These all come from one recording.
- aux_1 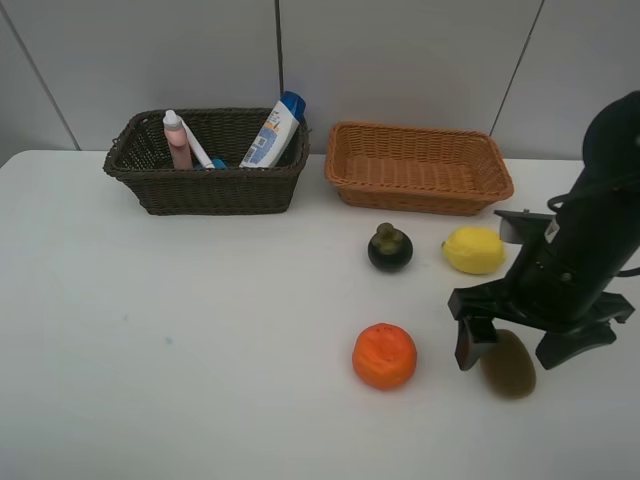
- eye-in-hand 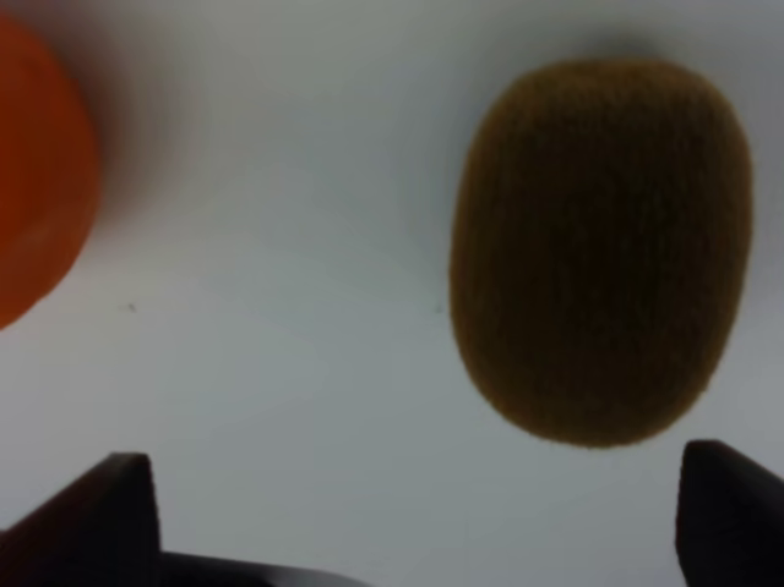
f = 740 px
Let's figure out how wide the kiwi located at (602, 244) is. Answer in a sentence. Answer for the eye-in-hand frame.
Measured across, the kiwi located at (602, 244) comes to 56 mm.

